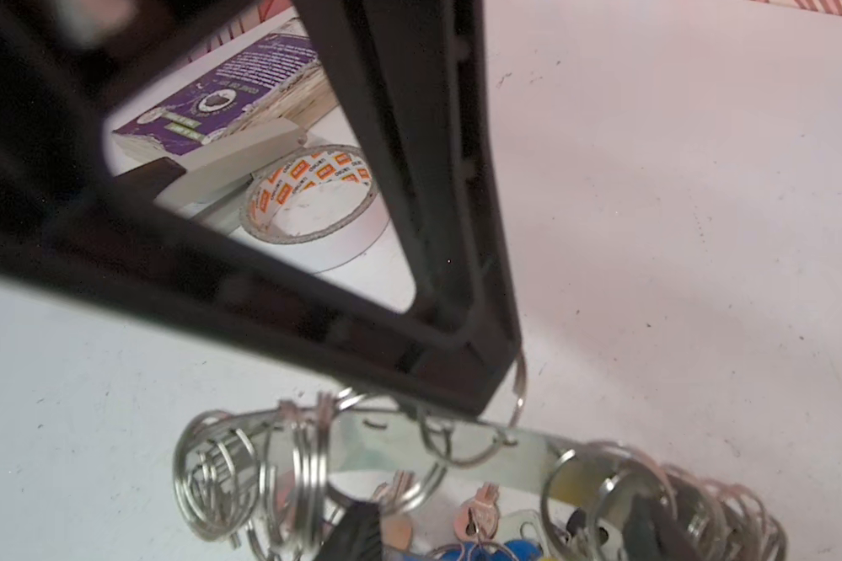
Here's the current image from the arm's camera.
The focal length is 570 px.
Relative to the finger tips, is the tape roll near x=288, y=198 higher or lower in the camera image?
higher
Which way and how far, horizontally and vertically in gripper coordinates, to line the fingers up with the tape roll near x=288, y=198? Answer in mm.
133 mm left / 77 mm down
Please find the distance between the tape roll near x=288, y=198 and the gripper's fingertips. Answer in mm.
around 318 mm
